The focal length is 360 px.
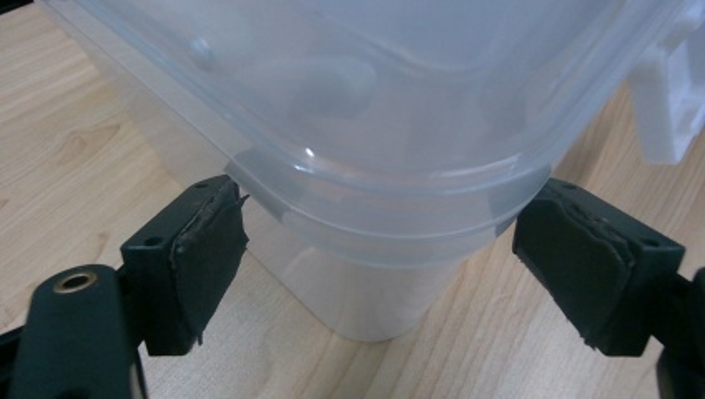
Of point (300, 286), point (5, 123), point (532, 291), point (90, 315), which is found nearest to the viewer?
point (90, 315)

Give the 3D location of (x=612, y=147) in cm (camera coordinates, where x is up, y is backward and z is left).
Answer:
(3.1, -21.2, -15.4)

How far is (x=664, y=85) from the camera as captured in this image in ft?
0.448

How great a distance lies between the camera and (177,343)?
69 mm

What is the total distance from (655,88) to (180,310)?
17.4cm

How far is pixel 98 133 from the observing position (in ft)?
0.695

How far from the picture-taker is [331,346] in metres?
0.147

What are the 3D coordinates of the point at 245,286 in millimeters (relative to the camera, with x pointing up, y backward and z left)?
(-39, -161, 48)

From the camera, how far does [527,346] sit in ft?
0.485

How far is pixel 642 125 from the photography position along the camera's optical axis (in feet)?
0.499

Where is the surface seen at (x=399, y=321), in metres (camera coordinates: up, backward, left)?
(-0.043, -0.127, -0.017)

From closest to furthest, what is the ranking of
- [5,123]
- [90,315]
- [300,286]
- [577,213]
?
[90,315], [577,213], [300,286], [5,123]

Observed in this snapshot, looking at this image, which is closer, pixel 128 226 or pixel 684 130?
pixel 684 130

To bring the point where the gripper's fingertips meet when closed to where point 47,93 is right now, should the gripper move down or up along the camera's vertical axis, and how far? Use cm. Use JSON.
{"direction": "up", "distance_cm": 6.4}

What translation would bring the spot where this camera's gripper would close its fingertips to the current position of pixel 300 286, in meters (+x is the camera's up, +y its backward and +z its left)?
(-0.037, -0.029, 0.025)

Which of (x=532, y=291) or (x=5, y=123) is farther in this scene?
(x=5, y=123)

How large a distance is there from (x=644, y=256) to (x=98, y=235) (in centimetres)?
20.7

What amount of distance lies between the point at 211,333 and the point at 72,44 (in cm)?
25.2

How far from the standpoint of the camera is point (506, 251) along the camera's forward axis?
6.78 inches

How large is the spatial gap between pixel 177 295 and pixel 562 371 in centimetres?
14.8

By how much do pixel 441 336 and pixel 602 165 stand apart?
141 mm

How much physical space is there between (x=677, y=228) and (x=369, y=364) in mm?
170

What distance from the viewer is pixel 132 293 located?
0.218 feet

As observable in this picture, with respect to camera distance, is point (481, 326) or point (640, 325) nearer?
point (640, 325)

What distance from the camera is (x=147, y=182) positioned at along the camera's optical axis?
192 mm

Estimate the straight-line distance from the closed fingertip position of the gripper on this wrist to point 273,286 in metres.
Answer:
0.079

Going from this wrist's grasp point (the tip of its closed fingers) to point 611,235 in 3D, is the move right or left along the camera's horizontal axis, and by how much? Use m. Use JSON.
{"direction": "right", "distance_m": 0.047}
